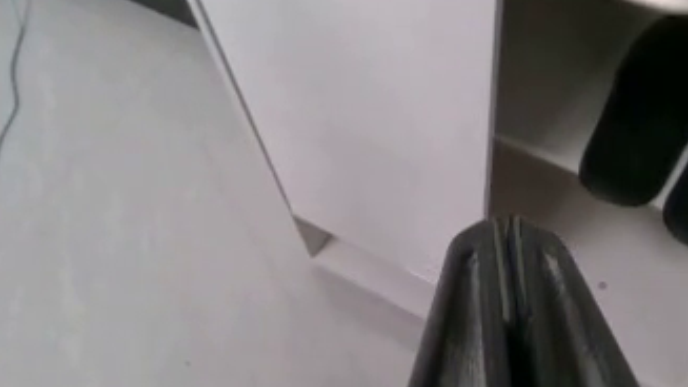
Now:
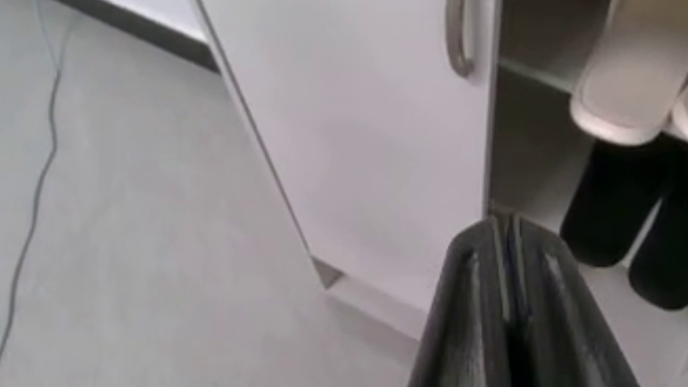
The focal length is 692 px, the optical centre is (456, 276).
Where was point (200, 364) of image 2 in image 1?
[171, 340]
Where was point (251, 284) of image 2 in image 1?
[229, 252]
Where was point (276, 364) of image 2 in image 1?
[256, 339]
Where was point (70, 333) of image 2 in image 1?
[27, 306]
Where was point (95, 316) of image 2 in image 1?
[55, 288]
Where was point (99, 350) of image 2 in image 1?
[59, 324]
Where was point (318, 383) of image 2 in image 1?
[303, 360]
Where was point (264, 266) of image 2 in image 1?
[244, 231]
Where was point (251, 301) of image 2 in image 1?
[229, 270]
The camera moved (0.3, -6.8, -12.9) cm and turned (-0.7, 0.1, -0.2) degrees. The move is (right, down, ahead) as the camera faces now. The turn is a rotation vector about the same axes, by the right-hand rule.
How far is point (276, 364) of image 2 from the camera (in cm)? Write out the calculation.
Match in image 1: (256, 339)
Lens distortion: small
Corrected for the turn = (256, 339) rotated by (0.7, -0.1, 0.2) degrees = (255, 330)
Disparity in y = 330 - 364 = -34 px
Pixels from centre = 330 - 276 = 54 px
Depth = (focal length * move down - pixels from centre * move ahead) / disparity = (692 * (-6.8) - 54 * (-12.9)) / (-34) = (-4705.6 - (-696.6)) / (-34) = -4009 / (-34) = 117.9 cm
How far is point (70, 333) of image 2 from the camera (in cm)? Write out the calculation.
Match in image 1: (27, 306)
Lens distortion: small
Corrected for the turn = (27, 306) rotated by (0.7, -0.1, 0.2) degrees = (25, 296)
Disparity in x = 25 - 70 = -45 px
Pixels from centre = 25 - 456 = -431 px
Depth = (focal length * move right - pixels from centre * move ahead) / disparity = (692 * 0.3 - (-431) * (-12.9)) / (-45) = (207.6 - 5559.9) / (-45) = -5352.3 / (-45) = 118.9 cm
